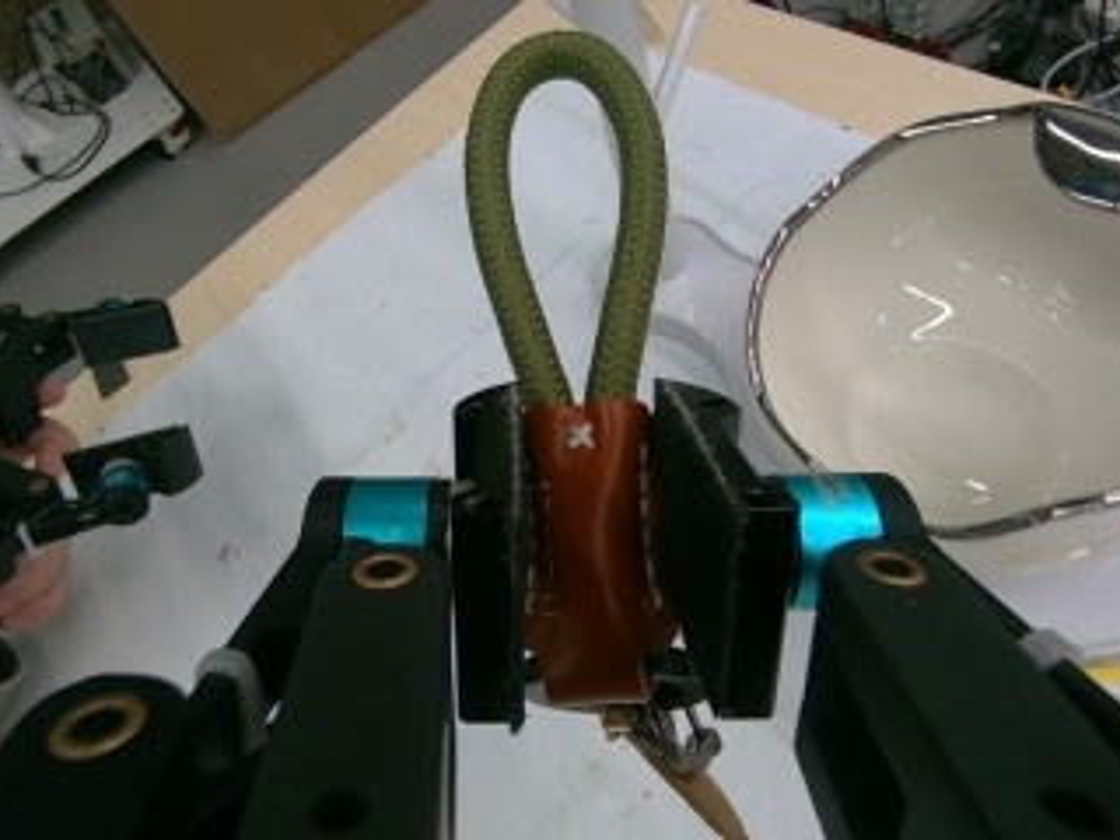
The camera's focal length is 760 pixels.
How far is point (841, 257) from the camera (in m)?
0.258
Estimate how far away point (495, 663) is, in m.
0.081
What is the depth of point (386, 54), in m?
1.672
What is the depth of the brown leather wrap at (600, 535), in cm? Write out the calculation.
Actual size ≈ 4.0 cm
Endpoints: (600, 400), (600, 705)
Apparent size = 705 - 400 = 305 px
Depth = focal length * actual size / apparent size = 760 * 4.0 / 305 = 10.0 cm
